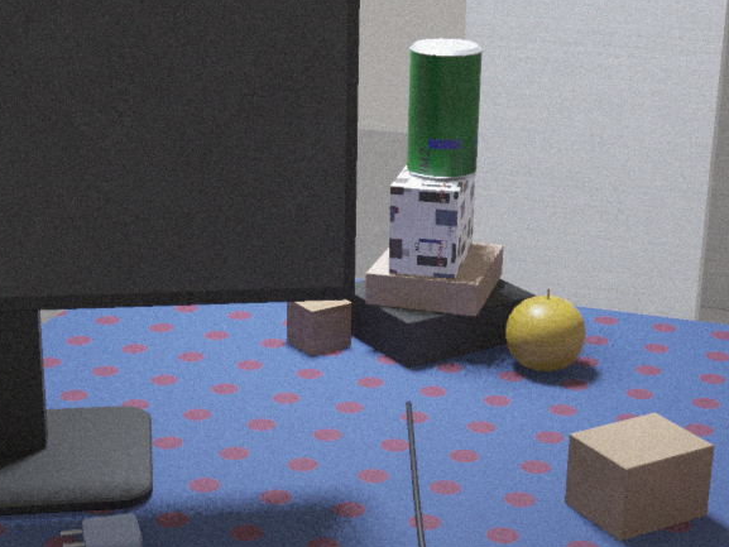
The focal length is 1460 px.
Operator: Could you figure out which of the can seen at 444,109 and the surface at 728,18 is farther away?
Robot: It would be the surface at 728,18.
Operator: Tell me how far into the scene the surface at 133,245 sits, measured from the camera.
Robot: 1.10 m.
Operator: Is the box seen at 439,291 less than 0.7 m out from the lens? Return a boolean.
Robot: False
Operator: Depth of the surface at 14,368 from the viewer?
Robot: Approximately 1.13 m.
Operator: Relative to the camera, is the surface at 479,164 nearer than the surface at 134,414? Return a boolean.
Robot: False
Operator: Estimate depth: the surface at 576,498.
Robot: Estimated at 1.09 m.
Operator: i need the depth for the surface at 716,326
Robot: The camera is 1.47 m from the surface at 716,326.
